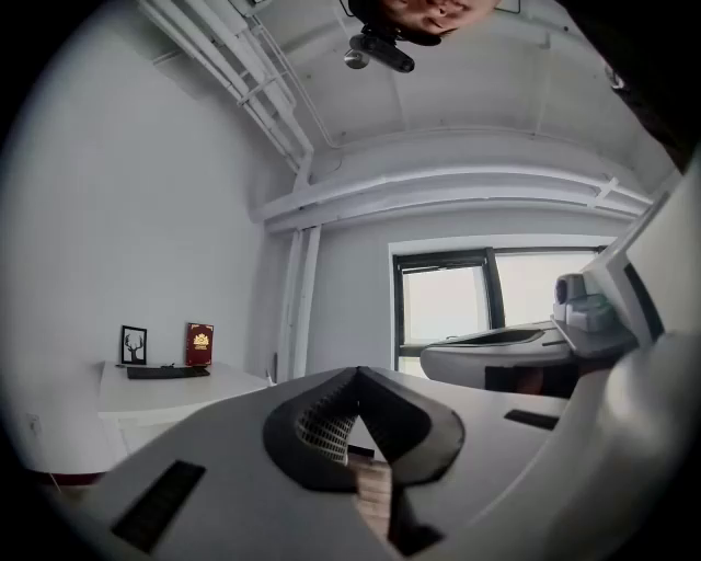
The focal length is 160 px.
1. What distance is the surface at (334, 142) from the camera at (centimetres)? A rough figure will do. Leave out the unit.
161
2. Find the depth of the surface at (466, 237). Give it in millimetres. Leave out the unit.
1167
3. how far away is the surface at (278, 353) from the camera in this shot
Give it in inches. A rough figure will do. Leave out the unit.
47
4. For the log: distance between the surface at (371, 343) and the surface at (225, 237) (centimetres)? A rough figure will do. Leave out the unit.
141
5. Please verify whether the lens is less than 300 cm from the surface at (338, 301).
Yep
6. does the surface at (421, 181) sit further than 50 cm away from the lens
Yep
